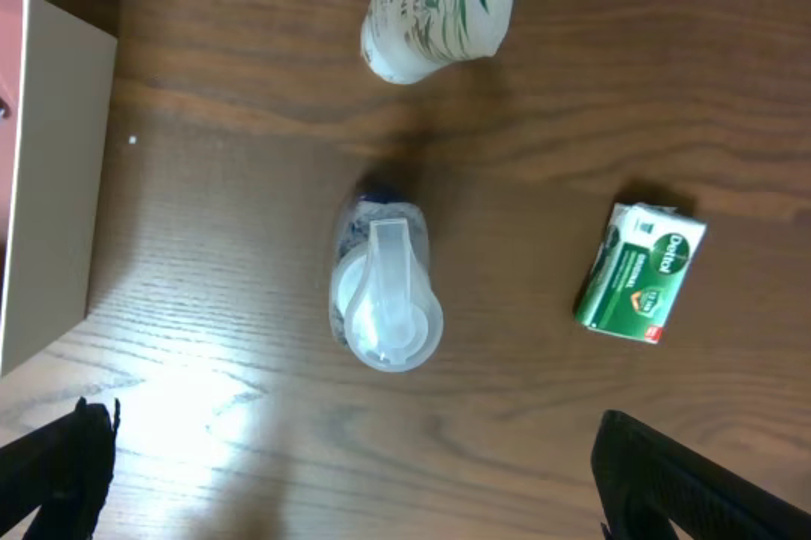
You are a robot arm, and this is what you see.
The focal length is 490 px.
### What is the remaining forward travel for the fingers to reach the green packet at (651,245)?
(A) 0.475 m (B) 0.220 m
(B)

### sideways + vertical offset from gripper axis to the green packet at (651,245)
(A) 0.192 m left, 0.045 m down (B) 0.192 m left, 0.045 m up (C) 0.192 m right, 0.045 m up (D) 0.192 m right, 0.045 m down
(D)

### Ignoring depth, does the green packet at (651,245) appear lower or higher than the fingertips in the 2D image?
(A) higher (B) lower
(A)

